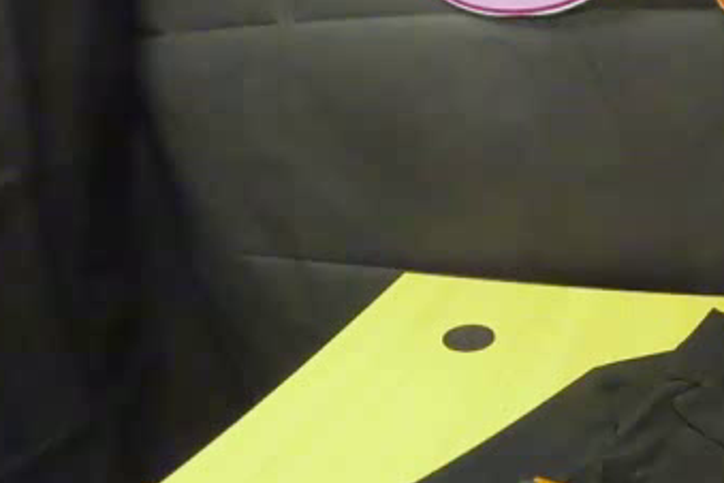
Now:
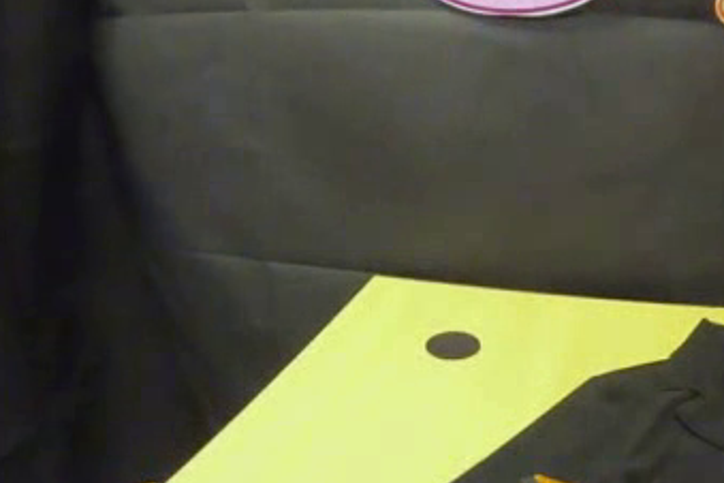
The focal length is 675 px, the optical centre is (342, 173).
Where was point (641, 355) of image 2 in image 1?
[648, 346]
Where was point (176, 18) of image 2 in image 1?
[210, 34]
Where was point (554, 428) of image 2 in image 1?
[549, 418]
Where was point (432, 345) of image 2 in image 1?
[448, 338]
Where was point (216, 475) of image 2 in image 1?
[218, 473]
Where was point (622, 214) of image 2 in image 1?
[641, 207]
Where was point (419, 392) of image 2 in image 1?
[430, 384]
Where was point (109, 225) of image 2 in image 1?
[160, 232]
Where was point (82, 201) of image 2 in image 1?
[131, 211]
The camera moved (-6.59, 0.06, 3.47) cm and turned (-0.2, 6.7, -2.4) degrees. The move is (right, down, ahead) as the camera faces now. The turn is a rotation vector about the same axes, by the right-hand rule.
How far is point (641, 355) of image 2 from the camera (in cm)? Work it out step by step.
Match in image 1: (648, 346)
Lens distortion: too large to triangulate
Depth by eye ~ 55.7 cm
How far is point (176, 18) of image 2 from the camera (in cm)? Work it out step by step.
Match in image 1: (210, 34)
Lens distortion: too large to triangulate
Depth by eye ~ 91.4 cm
